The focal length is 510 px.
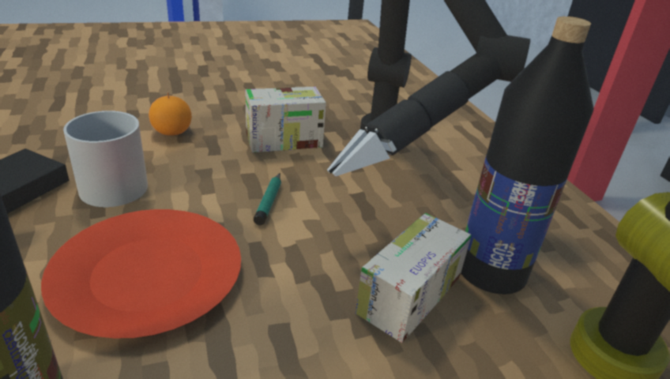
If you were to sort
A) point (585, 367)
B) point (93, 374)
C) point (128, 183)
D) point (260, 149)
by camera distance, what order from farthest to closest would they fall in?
point (260, 149), point (128, 183), point (585, 367), point (93, 374)

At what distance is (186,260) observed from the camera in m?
0.615

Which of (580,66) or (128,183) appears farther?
(128,183)

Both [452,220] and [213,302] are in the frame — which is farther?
[452,220]

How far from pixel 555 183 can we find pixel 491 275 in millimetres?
136

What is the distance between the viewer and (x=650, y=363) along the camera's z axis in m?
0.500

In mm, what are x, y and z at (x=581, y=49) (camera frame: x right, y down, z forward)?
(232, -132, 484)

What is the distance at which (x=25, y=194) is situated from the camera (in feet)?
2.241

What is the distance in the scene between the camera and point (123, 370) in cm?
48.8

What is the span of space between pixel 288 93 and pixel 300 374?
491 mm

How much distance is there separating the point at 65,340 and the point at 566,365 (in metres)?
0.509

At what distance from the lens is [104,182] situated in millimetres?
676

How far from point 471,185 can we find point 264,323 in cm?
42.1

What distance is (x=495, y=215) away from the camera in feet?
1.854

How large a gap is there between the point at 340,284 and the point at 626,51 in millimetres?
1469

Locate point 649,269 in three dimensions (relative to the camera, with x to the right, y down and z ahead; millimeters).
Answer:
(282, 72, 462)

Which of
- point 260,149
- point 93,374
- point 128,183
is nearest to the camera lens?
point 93,374

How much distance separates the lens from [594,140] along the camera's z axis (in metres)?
1.803

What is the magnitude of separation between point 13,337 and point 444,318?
1.349 feet

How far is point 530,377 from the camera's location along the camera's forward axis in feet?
1.701

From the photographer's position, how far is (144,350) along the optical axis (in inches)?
20.03

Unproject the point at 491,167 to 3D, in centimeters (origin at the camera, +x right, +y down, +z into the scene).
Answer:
(16.9, -2.3, 55.4)
